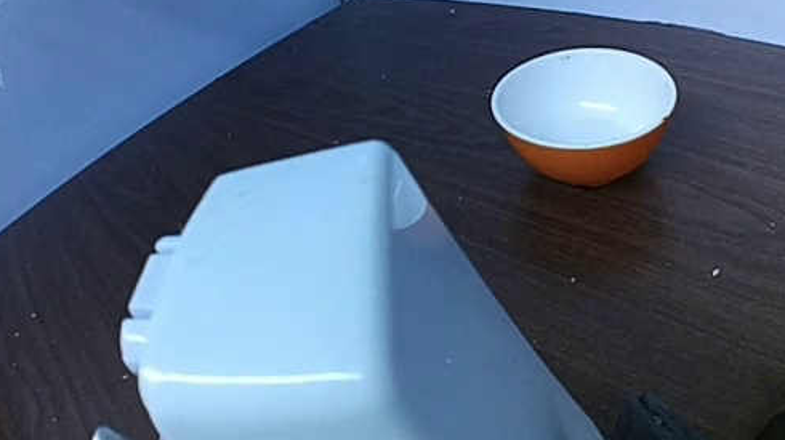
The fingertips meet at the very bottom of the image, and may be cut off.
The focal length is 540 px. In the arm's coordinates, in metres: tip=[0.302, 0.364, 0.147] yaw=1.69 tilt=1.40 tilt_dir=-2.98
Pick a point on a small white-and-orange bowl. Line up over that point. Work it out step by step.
Small white-and-orange bowl: pixel (583, 112)
Where the gripper would land: (434, 434)
Offset right in the picture ≈ 0.086 m
Offset up in the picture ≈ 0.274 m
Picture right, in the arm's axes = (cos(yaw), sin(yaw)) = (cos(1.69), sin(1.69)) = (-0.119, 0.993)
Picture up, in the arm's axes = (-sin(yaw), cos(yaw)) = (-0.993, -0.119)
Move = offset right * picture right + offset up * picture up = 0.086 * (-0.119, 0.993) + 0.274 * (-0.993, -0.119) = (-0.282, 0.053) m
Target = tip + move = (0.302, 0.364) + (-0.282, 0.053) = (0.020, 0.417) m
Distance to move = sqrt((-0.282)^2 + 0.053^2) = 0.287 m
Lined up to begin with (within 0.02 m)? 0.287 >= 0.02, so no
